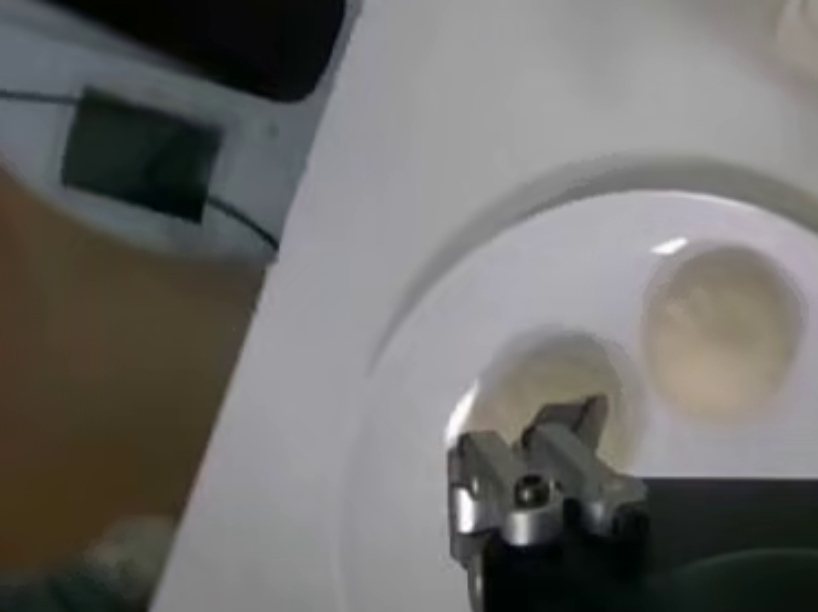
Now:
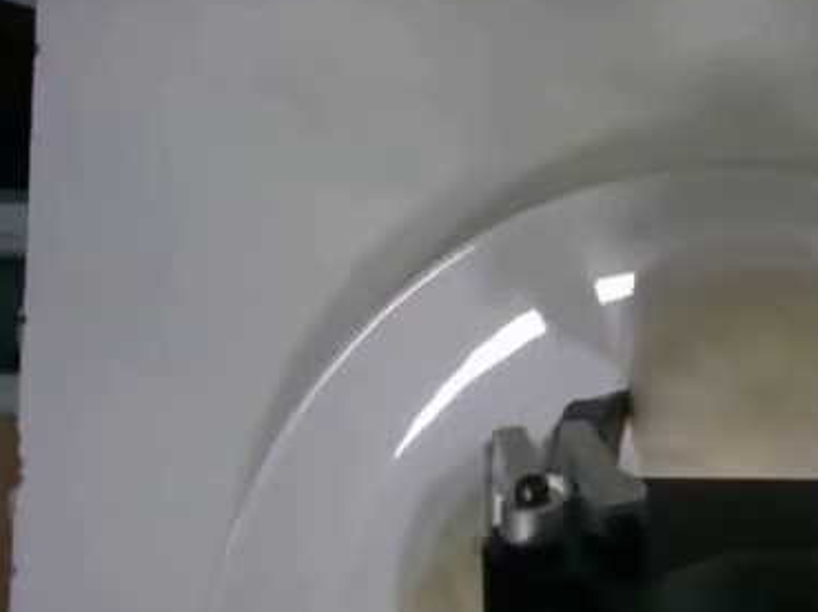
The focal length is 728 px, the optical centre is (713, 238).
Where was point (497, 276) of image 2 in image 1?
[600, 226]
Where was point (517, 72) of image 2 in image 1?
[643, 106]
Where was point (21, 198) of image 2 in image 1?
[323, 99]
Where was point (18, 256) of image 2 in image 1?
[312, 134]
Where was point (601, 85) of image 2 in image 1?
[692, 129]
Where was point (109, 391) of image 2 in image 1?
[340, 230]
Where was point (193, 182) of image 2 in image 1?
[427, 118]
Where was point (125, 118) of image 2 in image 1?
[398, 68]
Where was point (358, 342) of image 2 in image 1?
[506, 241]
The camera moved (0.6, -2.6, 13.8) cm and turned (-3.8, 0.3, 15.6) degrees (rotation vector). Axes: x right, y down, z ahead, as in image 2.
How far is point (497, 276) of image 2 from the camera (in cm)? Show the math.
Same point in image 1: (600, 226)
Lens distortion: small
With the camera's turn undone = (600, 226) rotated by (3.8, -0.3, -15.6) degrees = (590, 210)
Disparity in x = 590 - 497 = 93 px
Pixels from centre = 590 - 713 = -123 px
Depth = (focal length * move right - pixels from centre * move ahead) / disparity = (728 * 0.6 - (-123) * 13.8) / 93 = (436.8 - (-1697.4)) / 93 = 2134.2 / 93 = 22.9 cm
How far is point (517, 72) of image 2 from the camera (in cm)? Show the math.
Same point in image 1: (643, 106)
Lens distortion: small
With the camera's turn undone = (643, 106) rotated by (3.8, -0.3, -15.6) degrees = (598, 81)
Disparity in x = 598 - 517 = 81 px
Pixels from centre = 598 - 713 = -115 px
Depth = (focal length * move right - pixels from centre * move ahead) / disparity = (728 * 0.6 - (-115) * 13.8) / 81 = (436.8 - (-1587)) / 81 = 2023.8 / 81 = 25.0 cm
